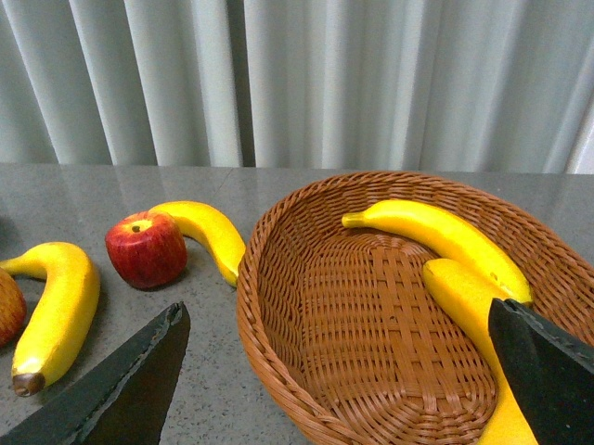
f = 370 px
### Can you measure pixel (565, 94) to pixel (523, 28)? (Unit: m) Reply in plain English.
Measured in 3D, the distance from pixel (565, 94) to pixel (523, 28) is 0.123 metres.

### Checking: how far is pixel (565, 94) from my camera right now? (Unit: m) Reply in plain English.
Relative to the camera, pixel (565, 94) sits at a depth of 0.556 metres.

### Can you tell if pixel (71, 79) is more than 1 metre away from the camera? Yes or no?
no

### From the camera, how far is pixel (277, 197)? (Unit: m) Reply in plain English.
Pixel (277, 197) appears at a camera distance of 0.524 metres.

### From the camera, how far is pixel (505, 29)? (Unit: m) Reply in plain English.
Pixel (505, 29) sits 0.519 metres from the camera.

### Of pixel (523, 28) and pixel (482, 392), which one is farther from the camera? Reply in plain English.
When pixel (482, 392) and pixel (523, 28) are compared by camera distance, the farther is pixel (523, 28).

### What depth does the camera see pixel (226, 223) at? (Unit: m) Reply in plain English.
Looking through the camera, pixel (226, 223) is about 0.382 metres away.

